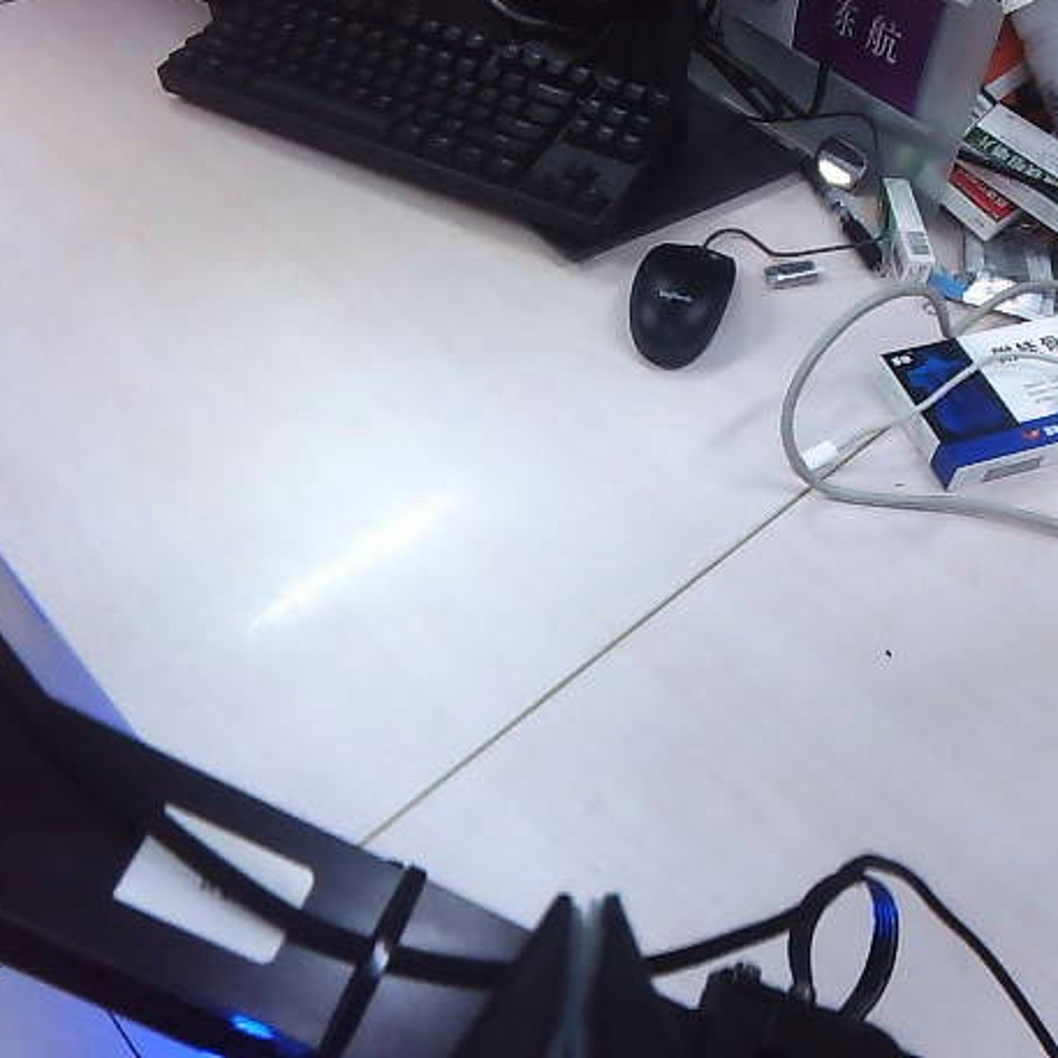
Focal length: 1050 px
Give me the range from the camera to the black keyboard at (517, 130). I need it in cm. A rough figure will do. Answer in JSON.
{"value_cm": 72}
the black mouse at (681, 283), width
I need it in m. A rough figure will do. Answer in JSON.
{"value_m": 0.06}
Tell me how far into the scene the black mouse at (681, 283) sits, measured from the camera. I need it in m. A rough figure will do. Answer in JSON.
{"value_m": 0.65}
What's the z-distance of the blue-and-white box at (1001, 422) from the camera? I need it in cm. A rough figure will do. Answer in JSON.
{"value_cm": 62}
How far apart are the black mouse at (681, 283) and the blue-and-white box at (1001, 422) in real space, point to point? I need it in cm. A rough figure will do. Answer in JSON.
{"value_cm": 21}
